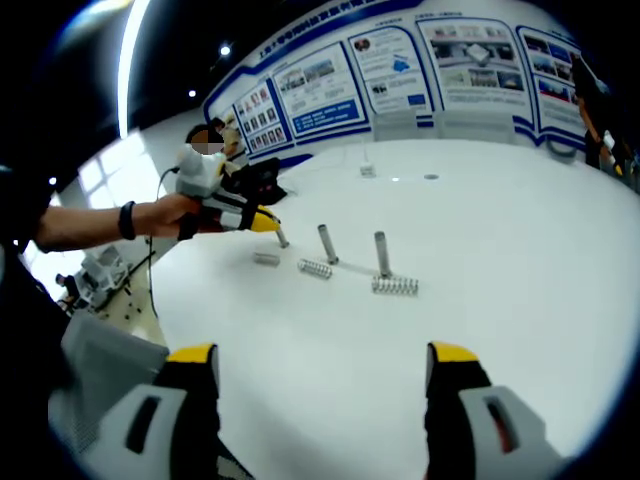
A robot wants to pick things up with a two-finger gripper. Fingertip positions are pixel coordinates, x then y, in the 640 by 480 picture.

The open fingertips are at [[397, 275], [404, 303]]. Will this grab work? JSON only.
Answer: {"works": false, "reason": "blocked"}

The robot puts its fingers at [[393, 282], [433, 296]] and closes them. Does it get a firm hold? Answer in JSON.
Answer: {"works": false, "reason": "finger_hits_object"}

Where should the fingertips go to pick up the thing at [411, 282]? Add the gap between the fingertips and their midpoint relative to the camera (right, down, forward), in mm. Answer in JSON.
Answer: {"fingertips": [[367, 283], [424, 287]], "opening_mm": 66, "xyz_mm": [79, 42, 220]}

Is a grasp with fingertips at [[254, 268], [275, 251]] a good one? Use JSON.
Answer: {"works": true}

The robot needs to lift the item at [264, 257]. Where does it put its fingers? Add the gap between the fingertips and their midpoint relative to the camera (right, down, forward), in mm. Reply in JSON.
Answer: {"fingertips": [[259, 267], [274, 252]], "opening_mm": 40, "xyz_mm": [-93, 21, 341]}

